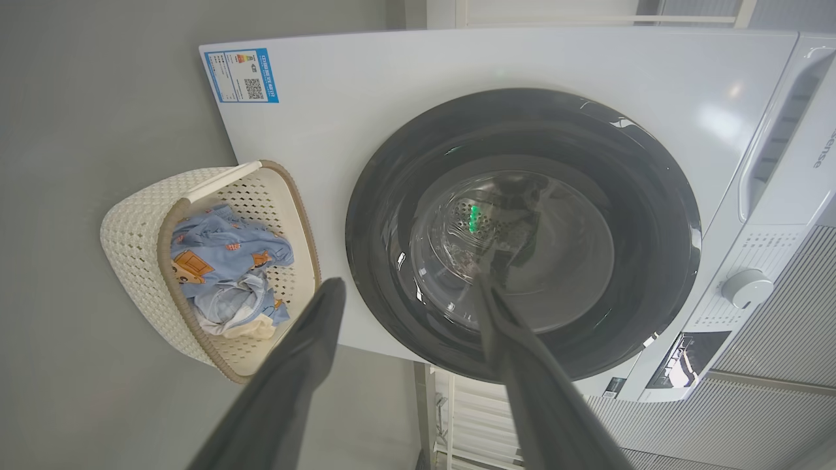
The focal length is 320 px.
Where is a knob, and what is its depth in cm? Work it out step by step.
Location: (746, 286)
Edge pixels: (732, 304), (762, 272)
Size in the image = √((762 - 732)² + (304 - 272)²) = 44 px
Physical size ≈ 5.3 cm
Depth = focal length · physical size / size in the image = 320 · 5.3 / 44 = 38.5 cm
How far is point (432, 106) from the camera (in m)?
0.349
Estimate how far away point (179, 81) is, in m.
0.375
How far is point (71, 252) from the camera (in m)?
0.310
